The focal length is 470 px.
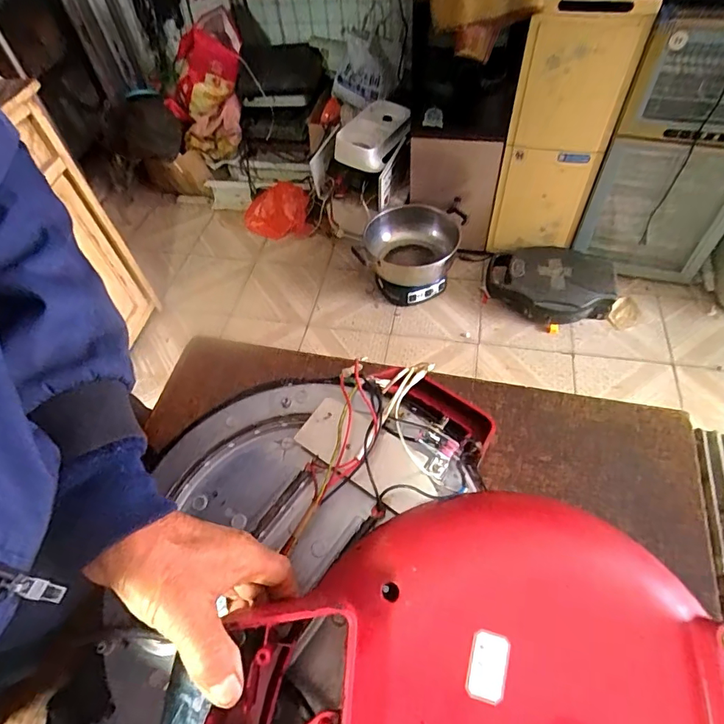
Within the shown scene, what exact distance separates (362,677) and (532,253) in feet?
5.584

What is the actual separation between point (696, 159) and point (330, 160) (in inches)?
47.55

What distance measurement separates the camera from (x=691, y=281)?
5.345 ft

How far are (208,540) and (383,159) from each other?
5.524 feet

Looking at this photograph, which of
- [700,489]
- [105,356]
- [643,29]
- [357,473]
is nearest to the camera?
[105,356]

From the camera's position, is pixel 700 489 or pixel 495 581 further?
pixel 700 489

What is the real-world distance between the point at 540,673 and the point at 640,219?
174.7cm

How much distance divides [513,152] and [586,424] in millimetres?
1261

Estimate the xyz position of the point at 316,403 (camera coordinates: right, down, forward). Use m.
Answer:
(-0.043, 0.040, 0.445)

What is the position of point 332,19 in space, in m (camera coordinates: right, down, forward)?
(-0.136, -1.572, 2.144)

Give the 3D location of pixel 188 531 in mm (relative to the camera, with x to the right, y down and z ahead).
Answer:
(-107, 105, 288)

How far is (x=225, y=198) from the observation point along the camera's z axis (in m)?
2.238

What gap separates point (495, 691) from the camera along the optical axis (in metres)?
0.286

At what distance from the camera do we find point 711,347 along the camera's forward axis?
1524mm

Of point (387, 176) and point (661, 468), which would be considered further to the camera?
point (387, 176)

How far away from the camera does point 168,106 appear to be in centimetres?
221.6

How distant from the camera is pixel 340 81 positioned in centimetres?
219.2

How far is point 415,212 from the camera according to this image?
172.0cm

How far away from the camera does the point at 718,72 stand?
4.595 feet

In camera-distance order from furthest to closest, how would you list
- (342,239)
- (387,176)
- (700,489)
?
(342,239), (387,176), (700,489)

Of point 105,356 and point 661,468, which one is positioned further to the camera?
point 661,468

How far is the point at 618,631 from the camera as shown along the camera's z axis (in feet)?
1.015

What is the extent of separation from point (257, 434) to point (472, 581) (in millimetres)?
227
